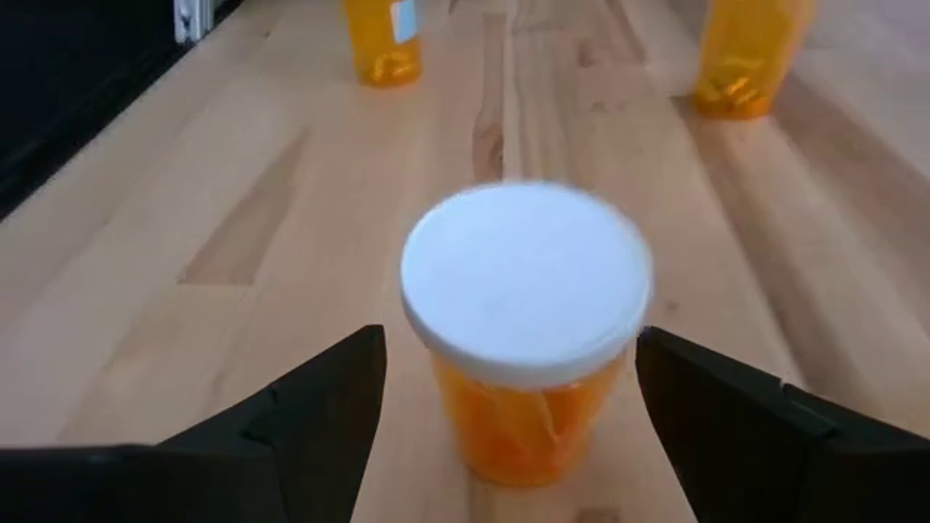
| L/R of the bottle near (757, 28) w.r.t. gripper | Right |
| the bottle near (757, 28) depth along approach from fingertips | 129 mm |
| fingertip-to-white cap near (528, 262) distance | 31 mm |
